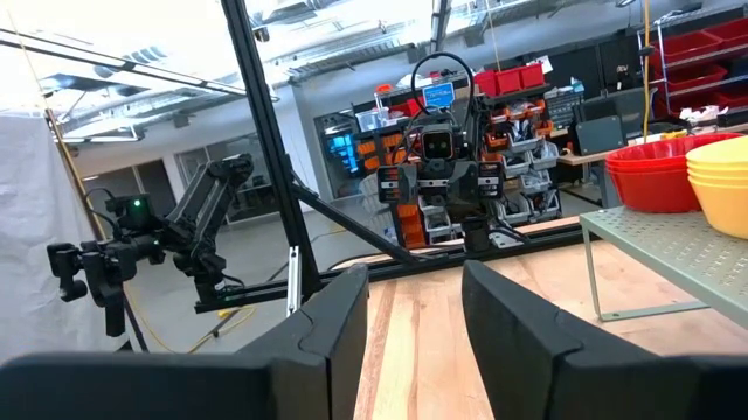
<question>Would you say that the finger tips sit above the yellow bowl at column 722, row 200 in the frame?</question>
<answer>No.</answer>
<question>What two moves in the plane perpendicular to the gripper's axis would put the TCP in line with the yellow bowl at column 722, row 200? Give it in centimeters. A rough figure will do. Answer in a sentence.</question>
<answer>You'd move 23 centimetres to the right and 3 centimetres down.</answer>
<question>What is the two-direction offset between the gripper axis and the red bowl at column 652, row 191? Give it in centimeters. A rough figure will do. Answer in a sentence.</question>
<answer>The in-plane displacement from the gripper axis to the red bowl at column 652, row 191 amounts to 26 centimetres to the right and 5 centimetres down.</answer>
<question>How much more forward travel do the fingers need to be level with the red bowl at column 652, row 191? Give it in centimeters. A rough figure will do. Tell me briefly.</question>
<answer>Something like 26 centimetres.</answer>
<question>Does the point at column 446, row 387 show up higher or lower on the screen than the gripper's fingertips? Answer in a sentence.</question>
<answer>In the photo, the point at column 446, row 387 appears lower than the gripper's fingertips.</answer>
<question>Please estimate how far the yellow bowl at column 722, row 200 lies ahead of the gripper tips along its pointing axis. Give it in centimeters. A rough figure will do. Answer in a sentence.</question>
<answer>I'd say 15 centimetres.</answer>
